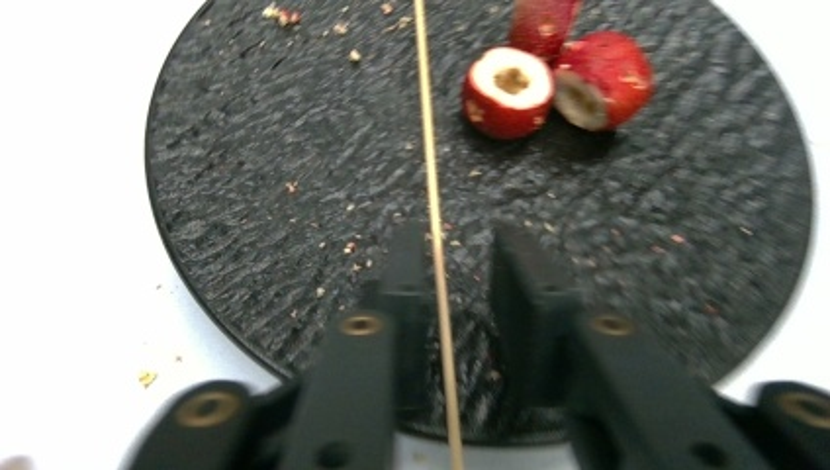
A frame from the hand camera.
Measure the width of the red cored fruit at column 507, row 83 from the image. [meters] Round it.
It's about 0.03 meters across.
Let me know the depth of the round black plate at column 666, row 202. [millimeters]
134 millimeters.
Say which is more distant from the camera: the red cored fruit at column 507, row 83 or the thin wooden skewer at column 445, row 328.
The red cored fruit sits farther back.
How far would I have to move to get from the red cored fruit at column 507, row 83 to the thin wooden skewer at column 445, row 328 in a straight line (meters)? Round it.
Straight line: 0.08 meters.
